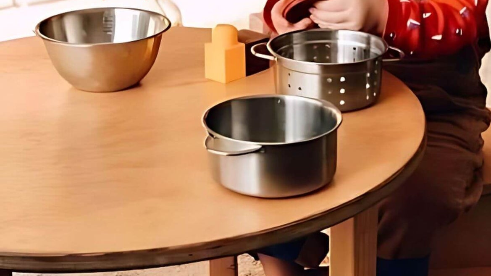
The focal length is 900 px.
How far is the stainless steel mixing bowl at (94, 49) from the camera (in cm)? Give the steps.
Edge pixels: (35, 26), (171, 26)
Real size ~ 13.7 cm
Apparent size = 171 - 35 = 136 px
Depth = focal length * real size / apparent size = 900 * 13.7 / 136 = 90.7 cm
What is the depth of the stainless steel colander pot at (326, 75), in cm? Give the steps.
Edge pixels: (251, 47), (381, 84)
Real size ~ 12.7 cm
Apparent size = sqrt((381 - 251)**2 + (84 - 47)**2) = 135 px
Depth = focal length * real size / apparent size = 900 * 12.7 / 135 = 84.7 cm
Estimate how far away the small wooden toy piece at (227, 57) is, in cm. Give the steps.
Edge pixels: (224, 24), (224, 83)
Real size ~ 6.2 cm
Apparent size = 83 - 24 = 59 px
Depth = focal length * real size / apparent size = 900 * 6.2 / 59 = 94.6 cm
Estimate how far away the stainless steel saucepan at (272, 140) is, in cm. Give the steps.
Edge pixels: (204, 146), (337, 146)
Real size ~ 9.9 cm
Apparent size = 337 - 204 = 133 px
Depth = focal length * real size / apparent size = 900 * 9.9 / 133 = 67.0 cm
